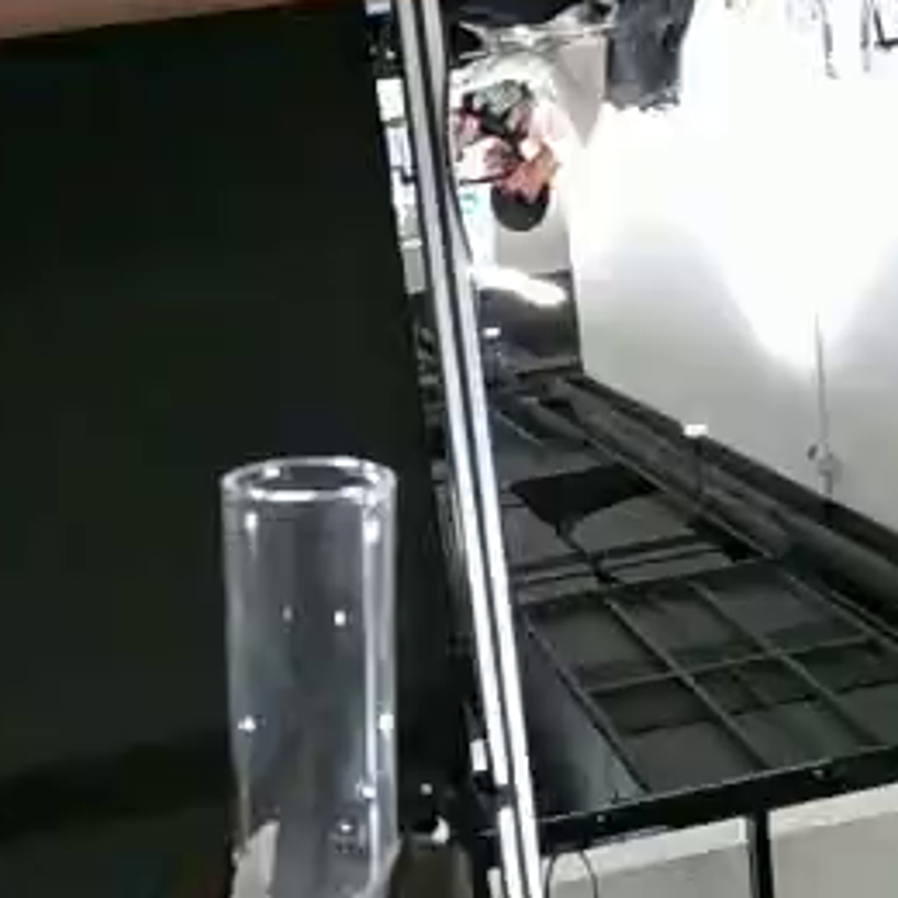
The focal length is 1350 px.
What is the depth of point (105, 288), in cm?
132.7
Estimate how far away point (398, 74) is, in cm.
130.6
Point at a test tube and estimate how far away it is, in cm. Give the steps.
Position in the image: (309, 526)
Edges: (236, 877), (388, 877)
Size in pixels = 388 - 236 = 152 px
Actual size ≈ 1.6 cm
Depth = focal length × actual size / size in pixels = 1350 × 1.6 / 152 = 14.2 cm
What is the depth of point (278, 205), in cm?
133.9
